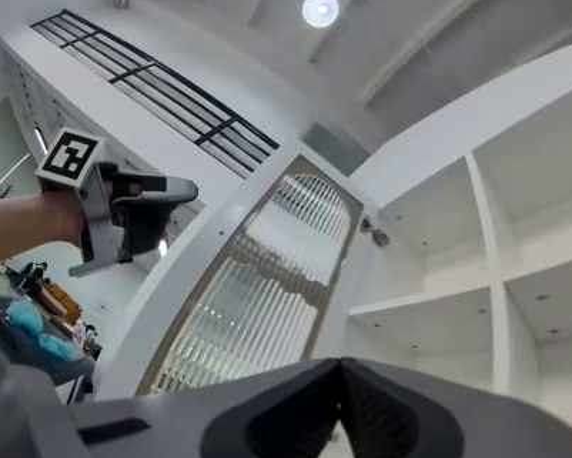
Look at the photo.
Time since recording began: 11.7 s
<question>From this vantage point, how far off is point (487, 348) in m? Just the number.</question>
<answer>0.25</answer>
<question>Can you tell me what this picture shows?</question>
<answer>A tilted wide-angle view, from a gripper's camera, looks up at a white cabinet with a ribbed glass door and empty shelves, with a hand holding another gripper on the left and a railing above.</answer>
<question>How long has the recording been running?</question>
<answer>11.7 seconds</answer>
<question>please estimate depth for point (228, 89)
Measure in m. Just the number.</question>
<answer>2.70</answer>
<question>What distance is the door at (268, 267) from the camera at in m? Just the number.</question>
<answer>0.36</answer>
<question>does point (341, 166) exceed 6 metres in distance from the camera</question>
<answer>No</answer>
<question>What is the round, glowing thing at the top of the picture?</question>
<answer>It is a ceiling light.</answer>
